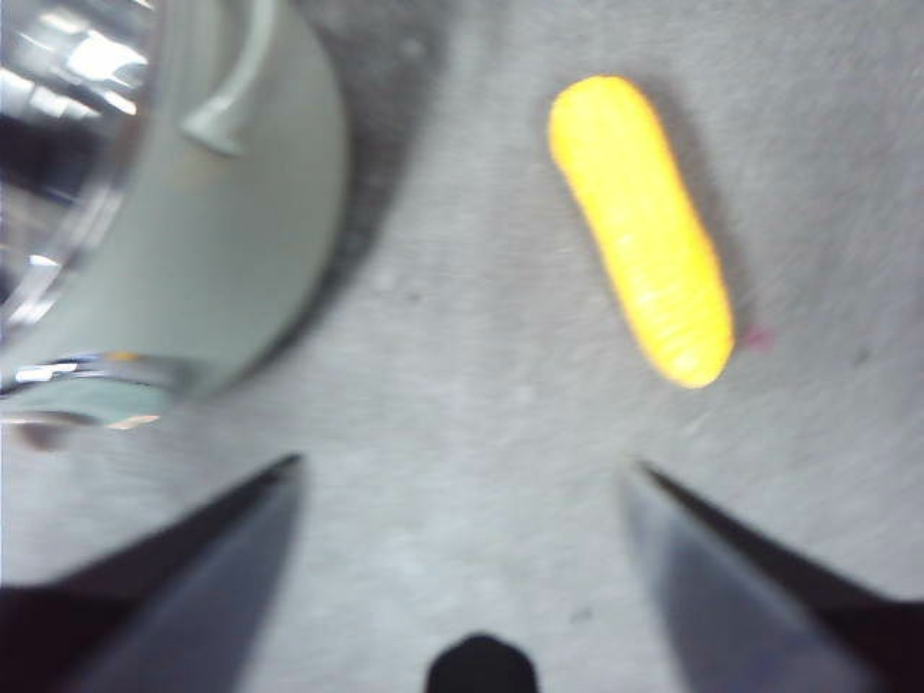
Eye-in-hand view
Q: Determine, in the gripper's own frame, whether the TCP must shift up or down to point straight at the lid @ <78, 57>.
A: Up.
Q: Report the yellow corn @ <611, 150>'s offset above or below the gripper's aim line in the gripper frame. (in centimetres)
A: 5.0 centimetres up.
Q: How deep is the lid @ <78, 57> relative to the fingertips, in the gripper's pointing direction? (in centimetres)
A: 24.4 centimetres.
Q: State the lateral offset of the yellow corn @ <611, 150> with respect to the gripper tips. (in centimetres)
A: 5.5 centimetres to the right.
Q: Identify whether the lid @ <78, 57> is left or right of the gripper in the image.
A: Left.
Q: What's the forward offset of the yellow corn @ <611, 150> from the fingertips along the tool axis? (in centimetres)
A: 17.0 centimetres.
